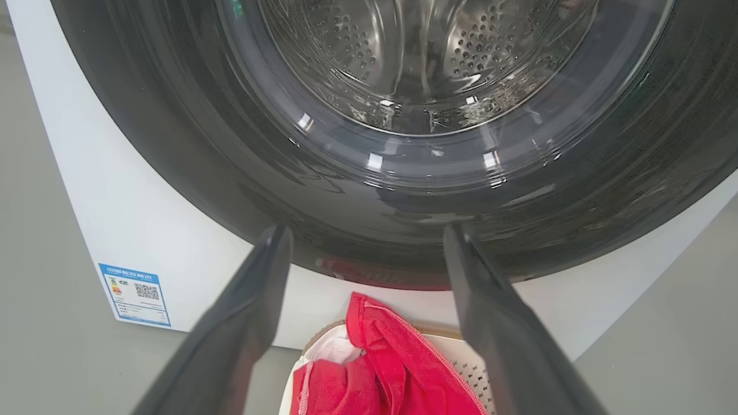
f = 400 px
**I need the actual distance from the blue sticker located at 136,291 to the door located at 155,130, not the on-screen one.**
28.0 cm.

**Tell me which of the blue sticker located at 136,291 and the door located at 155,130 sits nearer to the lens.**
The door.

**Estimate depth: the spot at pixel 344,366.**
42.9 cm.

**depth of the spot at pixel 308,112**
33.8 cm.

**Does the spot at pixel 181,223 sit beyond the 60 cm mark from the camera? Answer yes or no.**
No.

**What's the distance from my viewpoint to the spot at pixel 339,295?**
45.6 cm.

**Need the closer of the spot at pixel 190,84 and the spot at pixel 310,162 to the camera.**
The spot at pixel 190,84.

